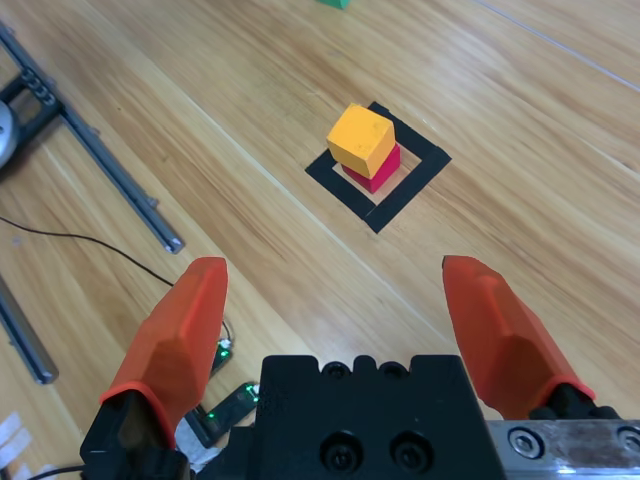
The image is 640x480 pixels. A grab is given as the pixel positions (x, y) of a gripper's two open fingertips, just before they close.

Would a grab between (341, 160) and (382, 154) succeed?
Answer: No

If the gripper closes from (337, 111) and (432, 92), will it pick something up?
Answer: No

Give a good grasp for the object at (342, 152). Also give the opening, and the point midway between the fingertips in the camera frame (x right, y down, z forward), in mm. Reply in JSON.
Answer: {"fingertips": [[323, 172], [405, 129]], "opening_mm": 79, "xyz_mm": [38, -84, 338]}

